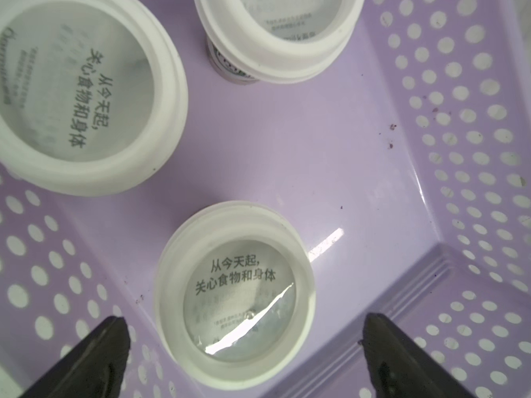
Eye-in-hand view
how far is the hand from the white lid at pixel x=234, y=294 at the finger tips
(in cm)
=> Approx. 1.3 cm
